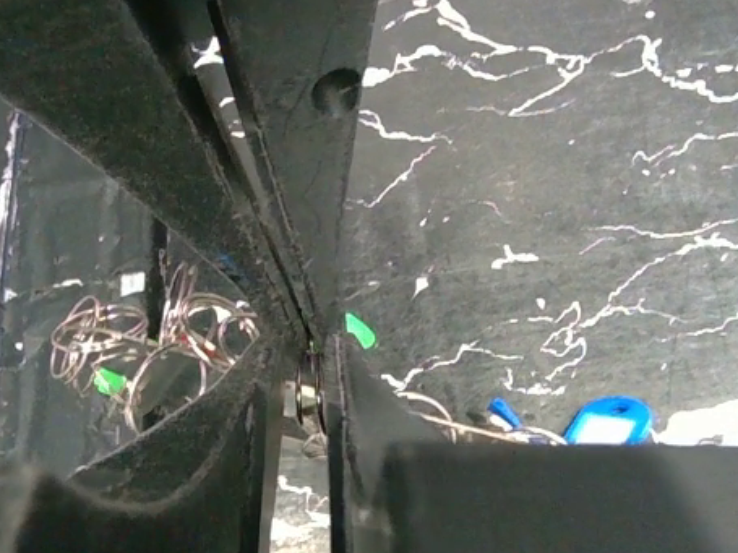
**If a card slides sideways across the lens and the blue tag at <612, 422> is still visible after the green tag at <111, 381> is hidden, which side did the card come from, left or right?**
left

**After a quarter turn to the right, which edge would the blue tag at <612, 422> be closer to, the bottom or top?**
bottom

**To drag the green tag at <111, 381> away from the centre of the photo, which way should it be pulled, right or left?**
left

